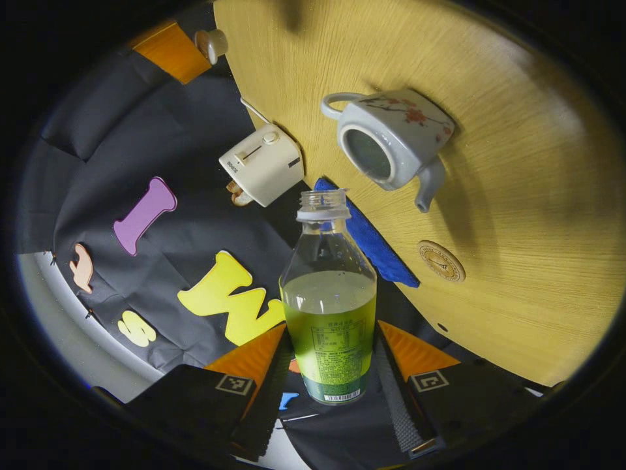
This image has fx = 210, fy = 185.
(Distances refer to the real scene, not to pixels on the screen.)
The Euclidean distance from the point at (277, 86) to the point at (435, 249) measures 367 mm.
The picture puts the point at (240, 208) at a depth of 597 mm.
The 3D distance between the point at (463, 145) and the point at (293, 309) comes to 160 mm.
The point at (212, 134) has a depth from the camera of 567 mm.
By my estimate, the point at (293, 309) is 104 mm from the camera.
